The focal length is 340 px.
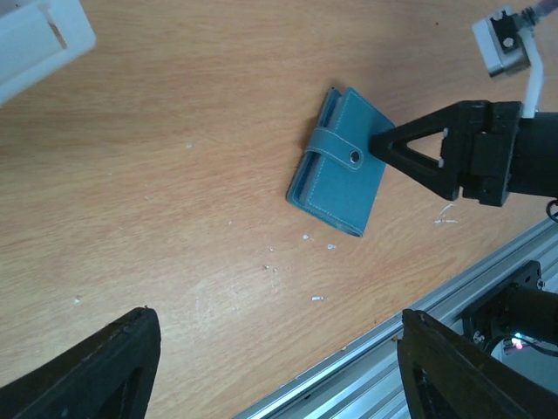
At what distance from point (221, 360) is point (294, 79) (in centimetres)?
21.8

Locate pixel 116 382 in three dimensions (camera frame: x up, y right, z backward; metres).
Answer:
(-0.041, -0.038, -0.079)

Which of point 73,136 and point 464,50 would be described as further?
point 464,50

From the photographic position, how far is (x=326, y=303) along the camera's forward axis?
0.975ft

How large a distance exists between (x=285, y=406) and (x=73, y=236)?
0.216 meters

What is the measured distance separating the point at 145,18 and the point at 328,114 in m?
0.149

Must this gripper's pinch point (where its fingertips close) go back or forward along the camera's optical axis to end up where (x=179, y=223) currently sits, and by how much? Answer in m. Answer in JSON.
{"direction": "forward", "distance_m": 0.130}

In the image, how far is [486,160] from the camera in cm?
21.2

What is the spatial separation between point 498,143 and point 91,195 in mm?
244

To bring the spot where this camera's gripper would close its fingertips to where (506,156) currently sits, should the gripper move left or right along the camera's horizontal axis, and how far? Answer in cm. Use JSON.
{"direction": "right", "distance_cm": 13.8}

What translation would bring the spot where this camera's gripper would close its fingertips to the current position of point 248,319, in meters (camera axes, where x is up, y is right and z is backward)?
(-0.051, -0.021, -0.161)

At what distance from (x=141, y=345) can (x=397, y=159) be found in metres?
0.230

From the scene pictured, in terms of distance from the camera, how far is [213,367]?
24.3 centimetres

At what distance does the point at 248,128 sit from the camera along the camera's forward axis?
249 mm

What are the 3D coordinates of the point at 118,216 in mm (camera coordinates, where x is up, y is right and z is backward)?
(-6, -95, -205)

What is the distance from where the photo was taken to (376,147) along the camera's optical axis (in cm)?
27.7

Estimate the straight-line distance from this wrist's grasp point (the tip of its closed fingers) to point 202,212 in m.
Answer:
0.150

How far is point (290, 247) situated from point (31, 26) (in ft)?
0.674

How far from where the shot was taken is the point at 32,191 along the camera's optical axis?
18.2cm

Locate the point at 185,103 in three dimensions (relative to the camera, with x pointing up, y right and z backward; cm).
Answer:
(6.8, -6.0, -22.3)

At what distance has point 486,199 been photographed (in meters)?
0.215

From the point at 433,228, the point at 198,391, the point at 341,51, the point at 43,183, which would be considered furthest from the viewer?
the point at 433,228

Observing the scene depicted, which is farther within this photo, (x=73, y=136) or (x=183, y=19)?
(x=183, y=19)

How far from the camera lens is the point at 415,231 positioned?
35.9cm

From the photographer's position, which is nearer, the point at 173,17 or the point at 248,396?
the point at 173,17

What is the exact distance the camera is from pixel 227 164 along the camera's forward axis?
241 mm

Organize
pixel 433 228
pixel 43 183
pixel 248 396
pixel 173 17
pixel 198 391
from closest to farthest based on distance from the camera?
pixel 43 183
pixel 173 17
pixel 198 391
pixel 248 396
pixel 433 228
